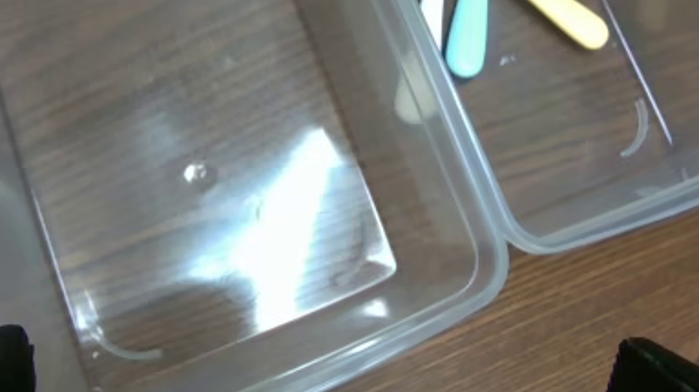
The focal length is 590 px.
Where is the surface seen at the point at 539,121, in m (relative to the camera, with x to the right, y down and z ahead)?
(0.109, -0.044, 0.344)

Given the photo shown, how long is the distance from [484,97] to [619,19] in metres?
0.106

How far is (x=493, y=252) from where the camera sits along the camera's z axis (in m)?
0.220

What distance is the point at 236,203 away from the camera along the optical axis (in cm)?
30.4

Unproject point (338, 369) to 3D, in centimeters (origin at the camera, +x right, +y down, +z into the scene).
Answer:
(-0.4, 5.8, 20.4)

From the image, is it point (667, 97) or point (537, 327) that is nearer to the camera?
point (537, 327)

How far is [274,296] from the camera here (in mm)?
301

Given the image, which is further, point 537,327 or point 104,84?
point 537,327

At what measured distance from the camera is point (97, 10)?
0.303 m

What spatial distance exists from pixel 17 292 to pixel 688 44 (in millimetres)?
354

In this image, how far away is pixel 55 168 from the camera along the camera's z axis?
0.288 m

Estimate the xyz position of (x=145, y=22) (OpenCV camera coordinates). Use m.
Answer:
(-0.110, -0.093, 0.307)

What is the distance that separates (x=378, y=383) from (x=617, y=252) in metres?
0.155

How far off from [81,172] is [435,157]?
17.7 centimetres

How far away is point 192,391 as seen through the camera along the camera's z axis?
243 millimetres

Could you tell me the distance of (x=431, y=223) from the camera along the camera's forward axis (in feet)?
0.879

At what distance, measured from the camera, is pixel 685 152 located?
35.1cm

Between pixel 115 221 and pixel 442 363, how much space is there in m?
0.180

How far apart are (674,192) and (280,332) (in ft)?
0.613

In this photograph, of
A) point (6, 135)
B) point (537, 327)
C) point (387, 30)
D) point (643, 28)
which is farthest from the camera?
point (643, 28)

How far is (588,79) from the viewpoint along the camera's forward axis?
0.355 m

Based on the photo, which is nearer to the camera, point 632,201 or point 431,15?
point 632,201

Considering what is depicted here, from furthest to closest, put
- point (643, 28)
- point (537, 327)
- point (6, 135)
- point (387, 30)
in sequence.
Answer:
point (643, 28) > point (537, 327) > point (6, 135) > point (387, 30)
